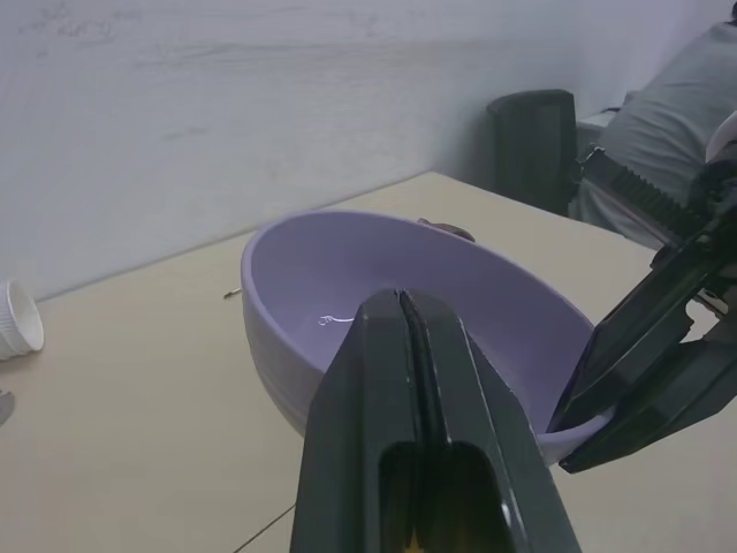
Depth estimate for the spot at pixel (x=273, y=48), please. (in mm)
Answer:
Approx. 597 mm
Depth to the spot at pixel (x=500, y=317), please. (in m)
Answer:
Approx. 0.219 m
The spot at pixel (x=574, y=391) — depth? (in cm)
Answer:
Approx. 13.8 cm
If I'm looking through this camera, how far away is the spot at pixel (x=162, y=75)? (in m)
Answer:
Approx. 0.520 m
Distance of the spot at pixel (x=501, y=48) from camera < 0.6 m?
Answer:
No
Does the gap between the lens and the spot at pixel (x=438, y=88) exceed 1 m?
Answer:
No
